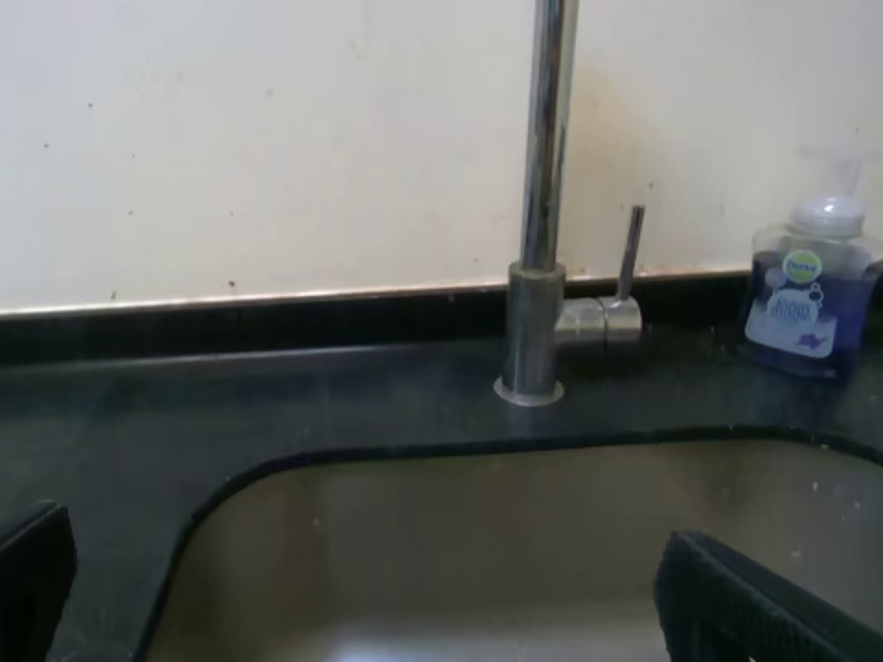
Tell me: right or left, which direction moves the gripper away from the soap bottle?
Left.

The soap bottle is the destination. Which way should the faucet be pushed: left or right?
Right.

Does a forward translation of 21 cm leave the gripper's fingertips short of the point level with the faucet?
Yes.

